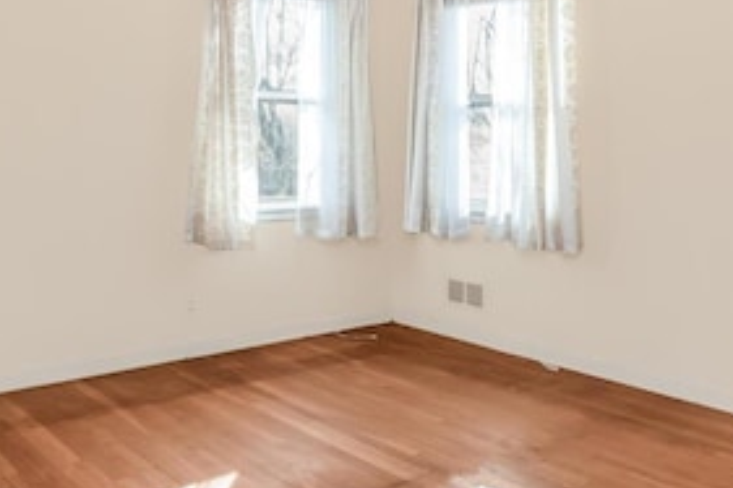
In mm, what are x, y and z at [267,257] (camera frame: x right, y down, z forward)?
(-608, 63, 4949)

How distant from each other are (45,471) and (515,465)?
179 centimetres

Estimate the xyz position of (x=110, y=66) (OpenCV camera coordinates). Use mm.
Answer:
(-1360, -947, 4165)

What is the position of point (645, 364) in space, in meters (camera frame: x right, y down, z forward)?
(1.41, 0.59, 4.20)

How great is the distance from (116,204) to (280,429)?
153 cm

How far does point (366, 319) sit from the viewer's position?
18.0ft

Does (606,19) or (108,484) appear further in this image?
(606,19)

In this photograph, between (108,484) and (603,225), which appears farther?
(603,225)

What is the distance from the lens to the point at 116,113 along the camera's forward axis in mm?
4217

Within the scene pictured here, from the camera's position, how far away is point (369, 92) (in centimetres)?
510

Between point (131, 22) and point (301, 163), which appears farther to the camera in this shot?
point (301, 163)

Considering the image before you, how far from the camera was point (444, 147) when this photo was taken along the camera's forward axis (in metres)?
4.93

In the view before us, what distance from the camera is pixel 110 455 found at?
10.9ft

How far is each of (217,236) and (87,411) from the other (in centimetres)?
115

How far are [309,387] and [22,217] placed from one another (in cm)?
167

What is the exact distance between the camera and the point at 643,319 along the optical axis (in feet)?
13.7

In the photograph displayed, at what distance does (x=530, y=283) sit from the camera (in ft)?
15.4

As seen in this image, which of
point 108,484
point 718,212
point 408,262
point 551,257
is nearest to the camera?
point 108,484

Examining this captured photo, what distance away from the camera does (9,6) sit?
3783mm

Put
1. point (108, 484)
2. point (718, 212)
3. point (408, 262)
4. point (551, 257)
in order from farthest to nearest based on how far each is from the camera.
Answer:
point (408, 262), point (551, 257), point (718, 212), point (108, 484)

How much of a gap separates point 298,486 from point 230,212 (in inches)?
73.5

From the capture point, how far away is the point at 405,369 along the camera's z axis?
15.0 feet

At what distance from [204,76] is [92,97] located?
2.05 feet
